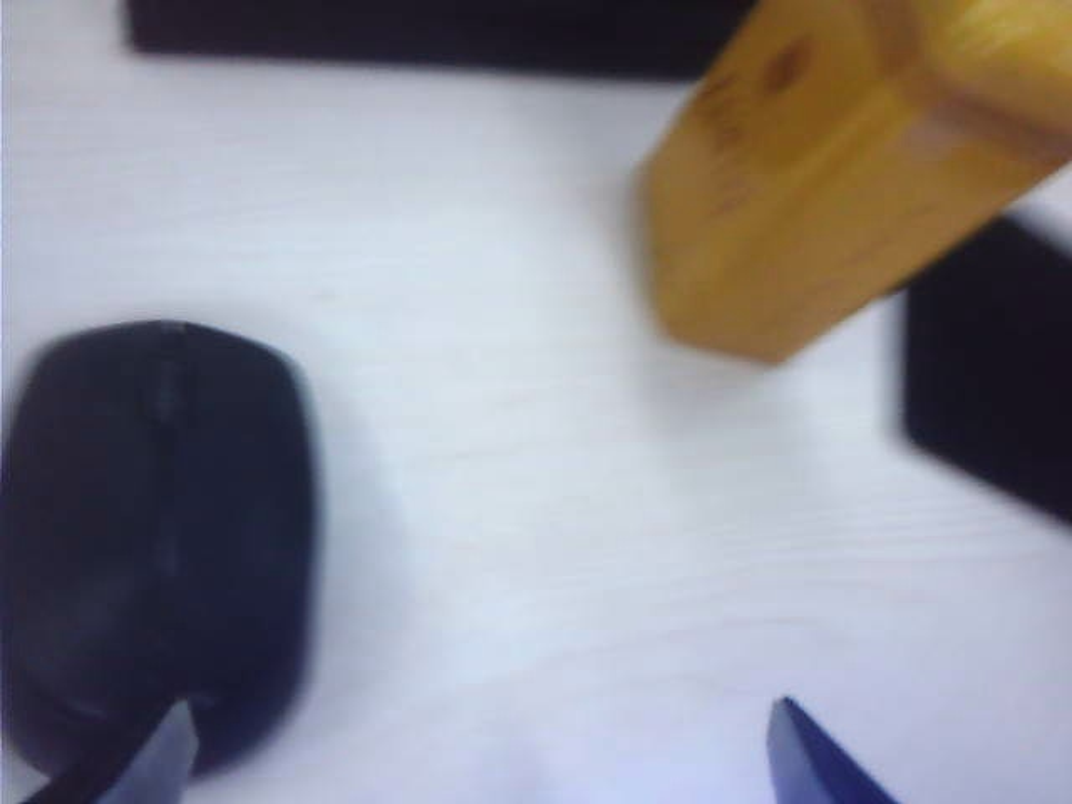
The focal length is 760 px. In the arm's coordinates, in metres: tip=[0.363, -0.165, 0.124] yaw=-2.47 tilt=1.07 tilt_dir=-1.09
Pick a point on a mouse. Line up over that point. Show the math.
Mouse: pixel (158, 494)
Spot straight below the gripper: (364, 770)
Error right in the picture ≈ -0.050 m
Error up in the picture ≈ 0.043 m
Picture right, in the arm's axes = (cos(yaw), sin(yaw)) = (cos(-2.47), sin(-2.47)) = (-0.783, -0.622)
Picture up, in the arm's axes = (-sin(yaw), cos(yaw)) = (0.622, -0.783)
Move = error right * picture right + error up * picture up = -0.050 * (-0.783, -0.622) + 0.043 * (0.622, -0.783) = (0.066, -0.003) m
Goal = tip + move = (0.363, -0.165) + (0.066, -0.003) = (0.429, -0.168) m
Length of the move = sqrt(0.066^2 + (-0.003)^2) = 0.066 m
Lined up before the move (within 0.02 m)? 0.066 >= 0.02, so no
